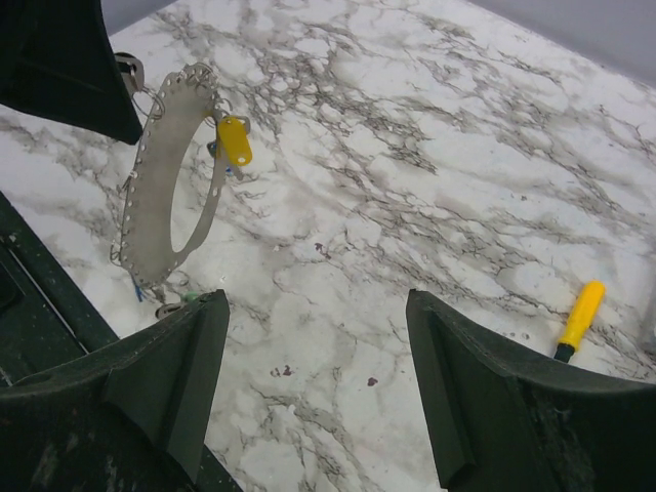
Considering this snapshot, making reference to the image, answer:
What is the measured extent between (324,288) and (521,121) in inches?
13.69

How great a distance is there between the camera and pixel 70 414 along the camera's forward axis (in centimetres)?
6.2

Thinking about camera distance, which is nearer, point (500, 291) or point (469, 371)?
point (469, 371)

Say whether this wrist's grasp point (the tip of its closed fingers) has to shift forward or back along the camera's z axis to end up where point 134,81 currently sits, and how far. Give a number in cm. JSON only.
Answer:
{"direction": "forward", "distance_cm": 8.8}

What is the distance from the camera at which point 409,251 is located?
1.421 ft

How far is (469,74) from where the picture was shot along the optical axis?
0.570 metres

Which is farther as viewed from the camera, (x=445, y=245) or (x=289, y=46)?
(x=289, y=46)

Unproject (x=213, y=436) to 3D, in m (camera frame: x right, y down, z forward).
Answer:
(-0.103, 0.164, 0.350)

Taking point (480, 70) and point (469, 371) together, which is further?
point (480, 70)

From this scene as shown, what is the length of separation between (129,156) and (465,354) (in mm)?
530

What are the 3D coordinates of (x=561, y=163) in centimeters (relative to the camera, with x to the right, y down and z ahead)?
(28.2, -10.5, 48.8)

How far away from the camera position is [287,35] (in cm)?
62.3

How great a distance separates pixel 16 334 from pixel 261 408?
10.35 inches

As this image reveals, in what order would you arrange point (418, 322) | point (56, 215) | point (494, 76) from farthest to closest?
1. point (494, 76)
2. point (56, 215)
3. point (418, 322)

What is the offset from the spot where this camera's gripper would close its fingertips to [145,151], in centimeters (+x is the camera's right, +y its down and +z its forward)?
(-11.3, -8.2, 10.7)

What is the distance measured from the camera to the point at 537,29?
0.616m

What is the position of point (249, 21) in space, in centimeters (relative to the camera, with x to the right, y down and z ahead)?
(-13.2, -36.9, 64.5)

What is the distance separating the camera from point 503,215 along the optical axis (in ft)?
1.485

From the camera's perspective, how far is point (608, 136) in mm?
507

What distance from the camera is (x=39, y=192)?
0.485 meters

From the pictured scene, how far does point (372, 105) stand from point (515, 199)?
0.734 feet

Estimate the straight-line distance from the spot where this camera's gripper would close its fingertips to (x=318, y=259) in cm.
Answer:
28.2

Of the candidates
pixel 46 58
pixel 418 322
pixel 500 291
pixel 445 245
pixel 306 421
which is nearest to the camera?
pixel 418 322

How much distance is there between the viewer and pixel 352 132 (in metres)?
0.520

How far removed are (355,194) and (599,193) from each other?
286 mm

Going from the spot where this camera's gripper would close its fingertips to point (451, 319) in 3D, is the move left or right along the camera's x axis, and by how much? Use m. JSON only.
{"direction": "right", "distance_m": 0.039}

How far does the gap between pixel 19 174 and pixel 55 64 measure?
397 millimetres
